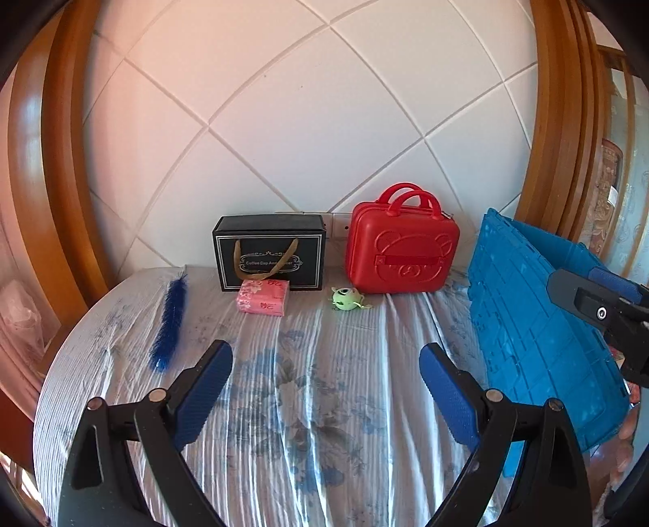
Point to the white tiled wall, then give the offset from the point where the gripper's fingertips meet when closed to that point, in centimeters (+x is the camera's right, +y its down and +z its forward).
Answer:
(308, 122), offset (-3.7, -41.4, 40.8)

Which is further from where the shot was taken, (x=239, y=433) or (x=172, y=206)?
(x=172, y=206)

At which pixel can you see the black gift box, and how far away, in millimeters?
(270, 251), 580 millimeters

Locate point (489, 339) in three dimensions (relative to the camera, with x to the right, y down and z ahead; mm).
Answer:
(338, 133, 414)

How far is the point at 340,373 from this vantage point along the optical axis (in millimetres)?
460

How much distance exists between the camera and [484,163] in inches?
24.99

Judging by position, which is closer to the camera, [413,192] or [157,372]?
[157,372]

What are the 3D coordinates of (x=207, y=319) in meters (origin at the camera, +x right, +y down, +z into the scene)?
(-0.278, 0.108, 0.543)

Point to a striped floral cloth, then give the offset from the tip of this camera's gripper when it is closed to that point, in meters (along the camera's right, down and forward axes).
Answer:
(308, 405), offset (-0.026, 0.197, 0.263)

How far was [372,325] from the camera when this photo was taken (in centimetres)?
56.9

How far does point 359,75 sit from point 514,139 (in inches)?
23.18

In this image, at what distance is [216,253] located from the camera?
1.866 ft

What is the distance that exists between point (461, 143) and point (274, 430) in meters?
0.860

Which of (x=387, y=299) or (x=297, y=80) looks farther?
(x=387, y=299)

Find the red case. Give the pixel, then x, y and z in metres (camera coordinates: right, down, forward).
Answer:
(402, 253), at (0.191, -0.049, 0.586)

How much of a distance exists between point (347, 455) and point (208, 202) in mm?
673

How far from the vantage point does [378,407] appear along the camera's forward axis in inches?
15.60

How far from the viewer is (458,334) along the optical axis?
1.817 ft

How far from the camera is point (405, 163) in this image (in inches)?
24.62

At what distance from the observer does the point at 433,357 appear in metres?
0.097

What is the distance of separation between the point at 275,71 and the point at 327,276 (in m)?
0.584
